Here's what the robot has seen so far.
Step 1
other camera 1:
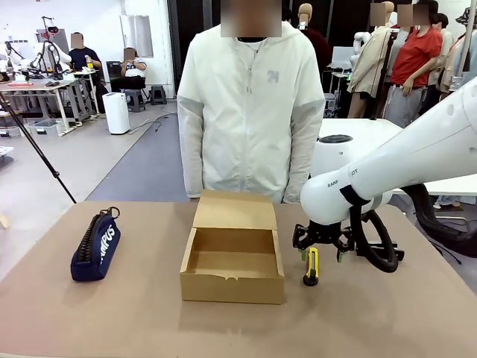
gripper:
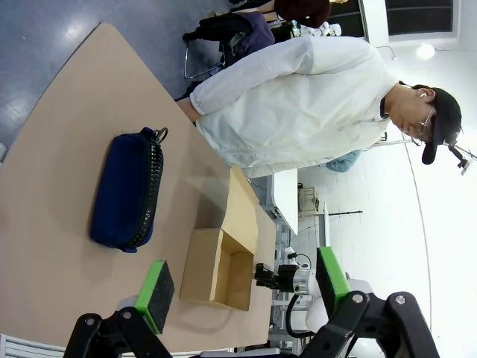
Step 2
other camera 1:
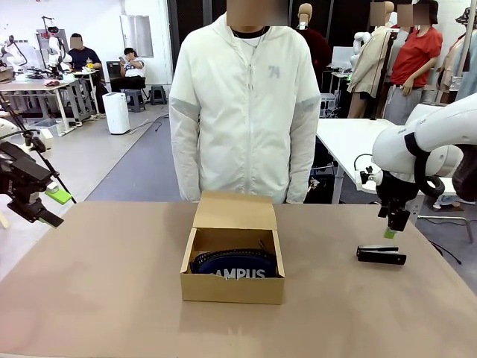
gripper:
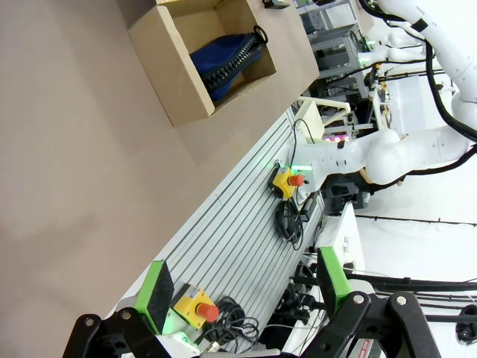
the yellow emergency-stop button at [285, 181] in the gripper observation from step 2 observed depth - 85.9 centimeters
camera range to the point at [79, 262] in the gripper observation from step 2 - 30.2 centimeters
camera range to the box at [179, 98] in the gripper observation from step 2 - 38.5 centimeters
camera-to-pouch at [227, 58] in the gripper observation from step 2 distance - 39.0 centimeters
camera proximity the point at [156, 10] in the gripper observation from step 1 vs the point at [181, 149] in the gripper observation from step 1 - the point at [181, 149] in the gripper observation from step 1
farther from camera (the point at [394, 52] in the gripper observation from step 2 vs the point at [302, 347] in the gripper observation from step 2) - the point at [394, 52] in the gripper observation from step 2
